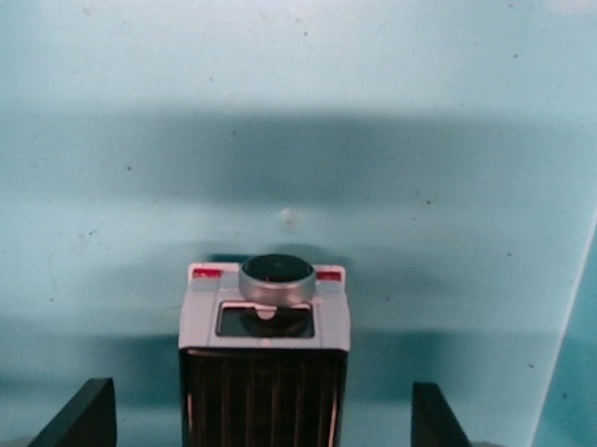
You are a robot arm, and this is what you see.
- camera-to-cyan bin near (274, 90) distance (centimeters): 16
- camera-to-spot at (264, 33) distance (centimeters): 15
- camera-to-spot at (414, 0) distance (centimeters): 15
